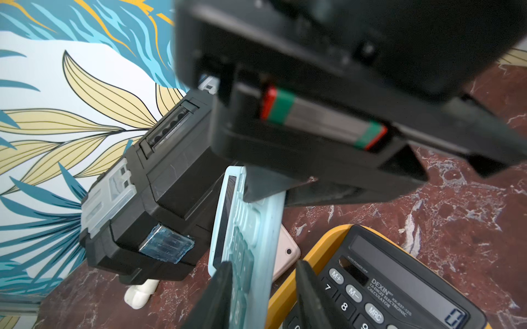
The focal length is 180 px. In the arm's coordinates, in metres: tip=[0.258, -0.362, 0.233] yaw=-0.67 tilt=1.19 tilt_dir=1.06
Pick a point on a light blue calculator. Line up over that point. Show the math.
Light blue calculator: pixel (257, 244)
Where the gripper would land: (263, 268)
Offset right in the picture ≈ 0.000 m
Offset up in the picture ≈ 0.009 m
Picture right, in the arm's axes = (cos(yaw), sin(yaw)) = (cos(-0.67), sin(-0.67)) = (0.784, -0.621)
Picture up, in the arm's axes = (-sin(yaw), cos(yaw)) = (0.621, 0.784)
Move = offset right × picture right + offset up × picture up = 0.000 × (0.784, -0.621) + 0.009 × (0.621, 0.784) = (0.006, 0.007) m
New position = tip + move = (0.258, -0.362) + (0.006, 0.007) = (0.264, -0.355) m
Distance to move = √(0.006² + 0.007²) = 0.009 m
Already lined up (within 0.02 m)? 0.009 < 0.02, so yes
